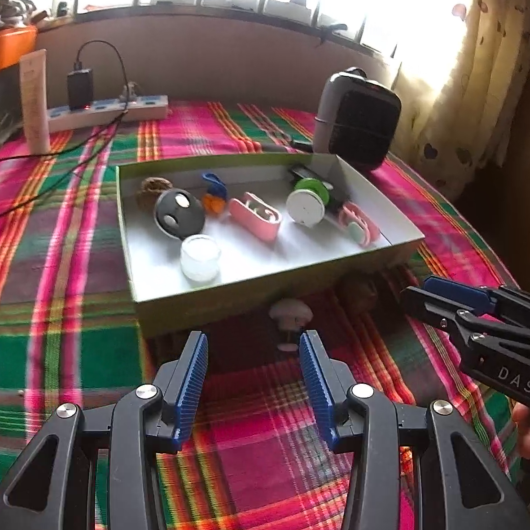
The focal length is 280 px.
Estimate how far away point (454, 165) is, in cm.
67.7
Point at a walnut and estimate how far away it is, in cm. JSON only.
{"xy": [356, 293], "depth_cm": 17.8}
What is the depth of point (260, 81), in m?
0.539
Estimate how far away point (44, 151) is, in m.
0.266
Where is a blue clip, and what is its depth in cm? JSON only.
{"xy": [214, 184], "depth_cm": 22.7}
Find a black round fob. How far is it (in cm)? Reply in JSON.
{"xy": [179, 219], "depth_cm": 19.8}
